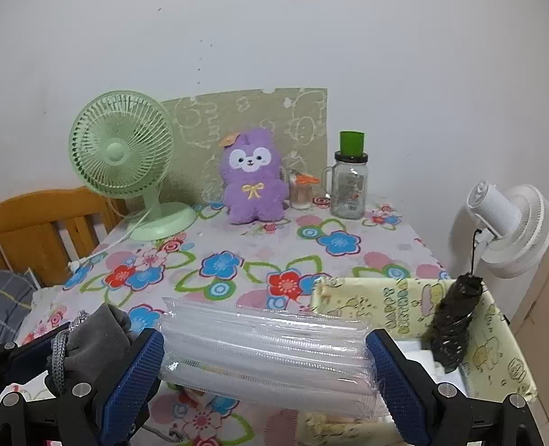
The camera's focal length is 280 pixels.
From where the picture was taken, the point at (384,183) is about 0.712 m away.
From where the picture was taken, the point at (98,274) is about 0.445 m away.
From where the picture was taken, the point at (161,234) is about 0.561 m away.
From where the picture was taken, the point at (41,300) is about 0.522 m away.
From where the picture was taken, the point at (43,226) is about 0.681 m away.
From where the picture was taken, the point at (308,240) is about 0.518 m away.
